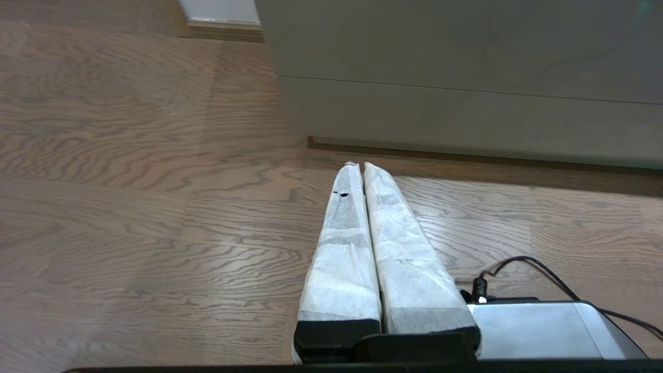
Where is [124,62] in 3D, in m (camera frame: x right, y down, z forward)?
(-0.654, -0.406, 1.059)

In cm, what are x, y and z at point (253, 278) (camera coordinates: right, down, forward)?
(-20.3, 22.7, 87.6)

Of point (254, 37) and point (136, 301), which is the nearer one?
point (136, 301)

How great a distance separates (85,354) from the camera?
830mm

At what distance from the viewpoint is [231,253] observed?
2.932ft

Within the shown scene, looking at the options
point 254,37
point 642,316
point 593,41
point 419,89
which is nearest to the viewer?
point 593,41

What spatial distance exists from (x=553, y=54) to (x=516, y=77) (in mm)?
69

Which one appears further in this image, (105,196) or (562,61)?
(105,196)

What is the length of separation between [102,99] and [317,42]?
0.84 metres

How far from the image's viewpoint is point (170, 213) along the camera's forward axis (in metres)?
0.92

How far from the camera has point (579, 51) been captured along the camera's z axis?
500 millimetres

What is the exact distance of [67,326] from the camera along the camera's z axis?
2.787ft

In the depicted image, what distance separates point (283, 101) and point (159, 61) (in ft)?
1.98

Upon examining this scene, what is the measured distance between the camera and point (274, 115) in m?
1.01

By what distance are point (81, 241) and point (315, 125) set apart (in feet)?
2.32

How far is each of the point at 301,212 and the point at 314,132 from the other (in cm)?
21.9

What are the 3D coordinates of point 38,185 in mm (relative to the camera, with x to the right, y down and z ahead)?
(-830, -18, 950)

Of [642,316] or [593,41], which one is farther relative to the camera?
[642,316]

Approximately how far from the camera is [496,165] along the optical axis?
0.96 metres

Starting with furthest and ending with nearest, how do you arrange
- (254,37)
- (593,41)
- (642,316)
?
(254,37), (642,316), (593,41)

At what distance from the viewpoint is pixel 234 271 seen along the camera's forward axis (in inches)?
34.69

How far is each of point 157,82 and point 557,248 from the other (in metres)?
1.25

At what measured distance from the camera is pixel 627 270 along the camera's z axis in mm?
877
